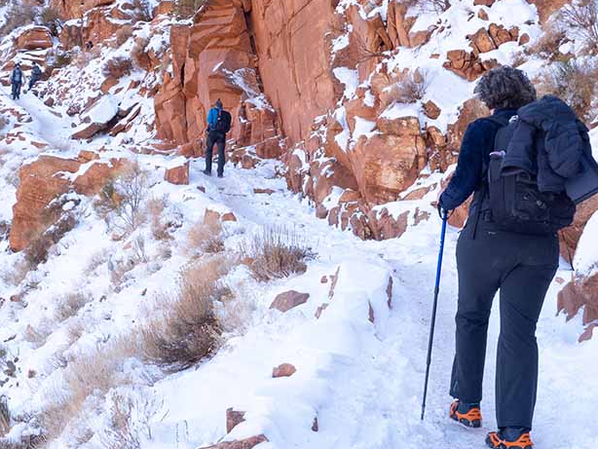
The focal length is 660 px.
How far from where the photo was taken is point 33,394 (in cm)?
647

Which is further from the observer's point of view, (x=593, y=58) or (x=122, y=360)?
(x=593, y=58)

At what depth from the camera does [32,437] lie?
207 inches

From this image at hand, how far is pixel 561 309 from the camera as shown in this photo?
238 inches

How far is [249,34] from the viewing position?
65.9ft

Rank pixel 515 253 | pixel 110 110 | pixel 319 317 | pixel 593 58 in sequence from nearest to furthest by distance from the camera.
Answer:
pixel 515 253
pixel 319 317
pixel 593 58
pixel 110 110

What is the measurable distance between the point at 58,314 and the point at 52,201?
485cm

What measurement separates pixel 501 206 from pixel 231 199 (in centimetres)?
958

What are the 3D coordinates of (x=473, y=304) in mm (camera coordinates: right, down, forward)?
(1058, 482, 4080)

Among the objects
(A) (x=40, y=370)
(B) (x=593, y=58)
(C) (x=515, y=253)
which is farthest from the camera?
(B) (x=593, y=58)

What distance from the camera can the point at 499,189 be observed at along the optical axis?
384 centimetres

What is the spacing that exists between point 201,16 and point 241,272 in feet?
49.8

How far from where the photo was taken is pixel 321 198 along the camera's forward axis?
44.1 ft

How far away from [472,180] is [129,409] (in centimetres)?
263

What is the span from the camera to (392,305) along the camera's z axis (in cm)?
588

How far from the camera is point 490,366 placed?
520 cm

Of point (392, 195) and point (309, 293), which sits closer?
point (309, 293)

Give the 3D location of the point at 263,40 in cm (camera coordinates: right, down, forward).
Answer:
(-105, -540, 1932)

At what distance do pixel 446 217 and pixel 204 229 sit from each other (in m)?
5.27

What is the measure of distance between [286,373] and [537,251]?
1.71m

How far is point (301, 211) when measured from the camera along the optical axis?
44.0ft

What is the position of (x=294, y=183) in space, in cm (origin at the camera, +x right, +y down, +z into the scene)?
(-12, -98, 1569)

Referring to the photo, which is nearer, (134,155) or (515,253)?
(515,253)
